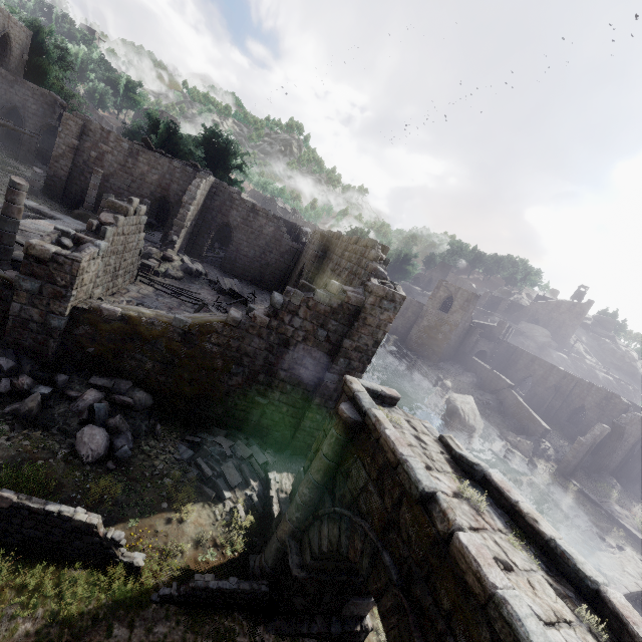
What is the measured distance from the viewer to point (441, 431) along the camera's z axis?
102 feet

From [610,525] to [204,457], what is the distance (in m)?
32.1

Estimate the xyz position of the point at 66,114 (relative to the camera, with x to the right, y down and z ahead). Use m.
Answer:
(-18.57, -15.05, 23.44)

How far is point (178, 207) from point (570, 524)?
39.9 m

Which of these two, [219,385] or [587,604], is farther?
[219,385]

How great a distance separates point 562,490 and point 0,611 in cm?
3590

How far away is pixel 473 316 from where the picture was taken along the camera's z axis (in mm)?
71562

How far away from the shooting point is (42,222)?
1788 centimetres

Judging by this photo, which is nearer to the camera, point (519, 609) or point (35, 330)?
point (519, 609)

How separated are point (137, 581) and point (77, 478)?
2.84 m

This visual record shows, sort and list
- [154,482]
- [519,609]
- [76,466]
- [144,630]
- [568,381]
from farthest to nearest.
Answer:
[568,381] > [154,482] > [76,466] > [144,630] > [519,609]

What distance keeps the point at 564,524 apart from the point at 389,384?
60.8ft

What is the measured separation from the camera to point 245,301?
69.7 feet

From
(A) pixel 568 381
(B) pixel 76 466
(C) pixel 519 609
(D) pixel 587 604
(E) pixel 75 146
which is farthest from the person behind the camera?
(A) pixel 568 381

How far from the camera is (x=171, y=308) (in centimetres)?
1555

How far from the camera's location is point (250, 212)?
92.5 ft

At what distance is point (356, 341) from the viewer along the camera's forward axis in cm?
1157

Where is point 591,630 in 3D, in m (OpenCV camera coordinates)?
(3.45, 3.95, 4.09)

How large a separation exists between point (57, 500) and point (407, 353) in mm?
44741

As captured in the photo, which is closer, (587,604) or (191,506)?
(587,604)

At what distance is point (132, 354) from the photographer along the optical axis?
10609mm

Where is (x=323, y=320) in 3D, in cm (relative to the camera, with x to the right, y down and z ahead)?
(9, -2, 1145)

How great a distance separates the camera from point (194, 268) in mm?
21578
